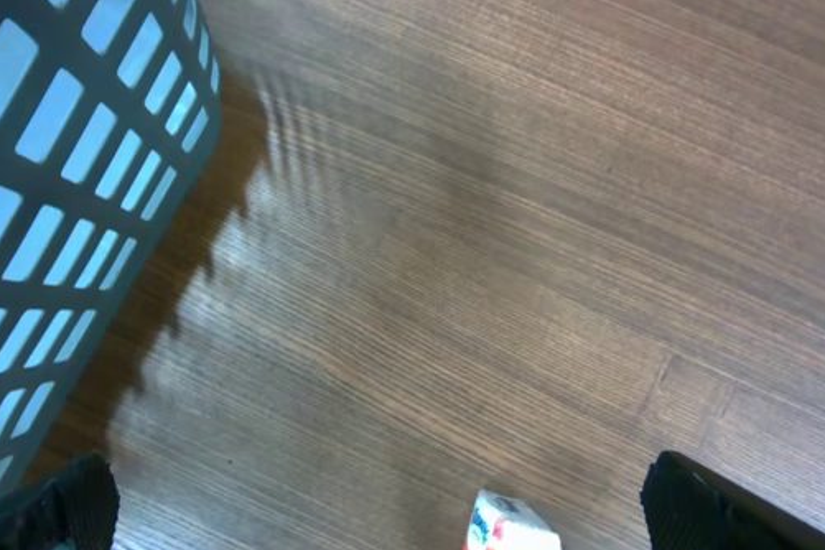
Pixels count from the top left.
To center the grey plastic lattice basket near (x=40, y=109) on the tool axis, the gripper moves 0.091 metres to the left and 0.054 metres up.
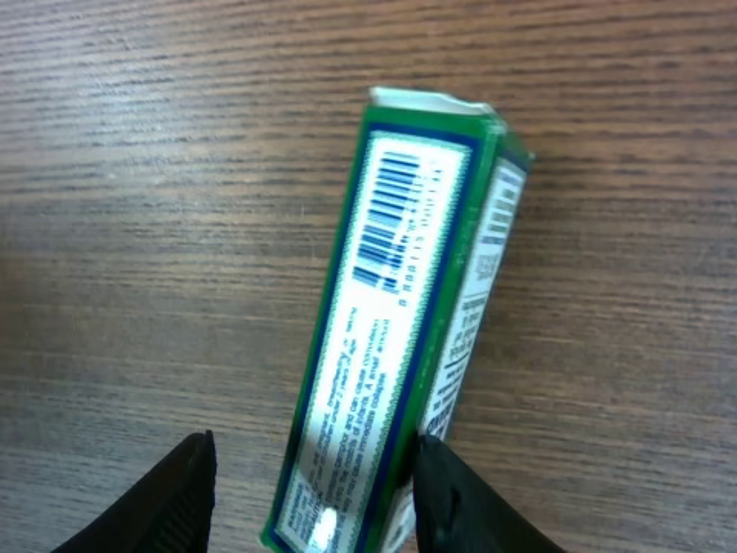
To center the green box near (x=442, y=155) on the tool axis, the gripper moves 0.021 metres to the right and 0.056 metres up.
